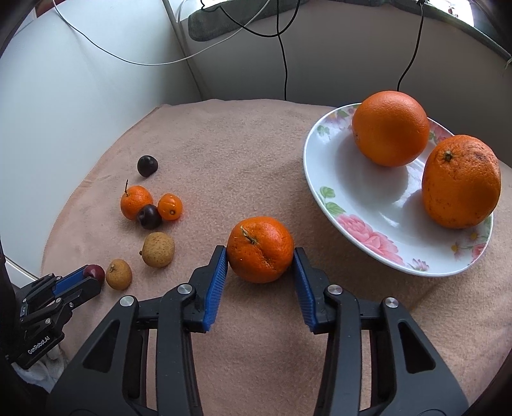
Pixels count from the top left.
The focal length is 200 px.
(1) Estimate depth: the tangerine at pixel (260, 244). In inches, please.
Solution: 4.1 in.
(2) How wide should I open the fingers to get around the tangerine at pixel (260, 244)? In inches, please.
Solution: 1.5 in.
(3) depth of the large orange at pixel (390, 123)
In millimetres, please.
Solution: 109 mm.
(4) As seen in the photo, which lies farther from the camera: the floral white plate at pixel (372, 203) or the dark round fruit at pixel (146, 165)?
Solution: The dark round fruit.
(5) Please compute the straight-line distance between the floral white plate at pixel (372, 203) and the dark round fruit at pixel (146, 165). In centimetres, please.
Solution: 24.7 cm.
